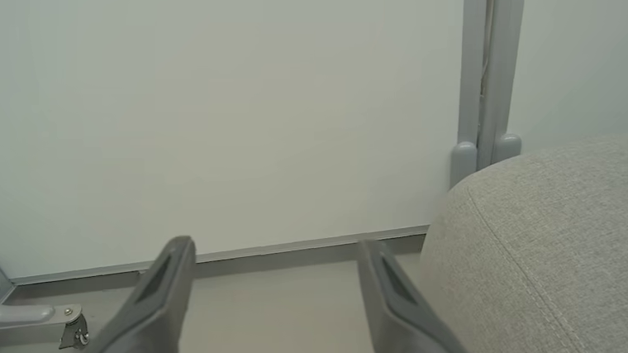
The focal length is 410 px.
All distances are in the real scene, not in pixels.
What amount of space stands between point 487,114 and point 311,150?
0.289 m

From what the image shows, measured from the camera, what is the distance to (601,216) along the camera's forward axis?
1.070 feet

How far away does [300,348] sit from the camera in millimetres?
677

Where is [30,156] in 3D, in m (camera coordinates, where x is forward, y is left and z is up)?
(0.705, 0.529, 0.043)

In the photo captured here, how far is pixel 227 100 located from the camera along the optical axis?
683 millimetres

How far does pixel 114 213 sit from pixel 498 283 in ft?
2.292

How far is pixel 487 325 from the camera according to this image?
1.057 ft

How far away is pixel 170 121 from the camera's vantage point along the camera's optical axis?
0.693m

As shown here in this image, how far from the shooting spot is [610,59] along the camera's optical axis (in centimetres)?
68.3

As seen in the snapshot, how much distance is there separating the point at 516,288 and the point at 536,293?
0.017 m

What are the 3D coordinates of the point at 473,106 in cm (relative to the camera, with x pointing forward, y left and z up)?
(70.9, -25.5, 10.9)

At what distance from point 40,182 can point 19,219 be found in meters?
0.116

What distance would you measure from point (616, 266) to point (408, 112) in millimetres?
457

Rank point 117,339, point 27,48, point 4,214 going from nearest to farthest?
1. point 117,339
2. point 27,48
3. point 4,214

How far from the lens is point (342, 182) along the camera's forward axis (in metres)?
0.757

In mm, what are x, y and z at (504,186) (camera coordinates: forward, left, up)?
(411, -181, -11)

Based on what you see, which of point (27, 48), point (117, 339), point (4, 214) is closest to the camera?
point (117, 339)

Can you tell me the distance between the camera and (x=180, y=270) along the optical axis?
0.092 metres

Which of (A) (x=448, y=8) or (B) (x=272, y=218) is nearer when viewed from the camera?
(A) (x=448, y=8)

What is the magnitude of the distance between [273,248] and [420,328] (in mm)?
756

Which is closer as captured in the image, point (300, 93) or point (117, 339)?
point (117, 339)

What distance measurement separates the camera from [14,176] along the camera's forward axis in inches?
28.35
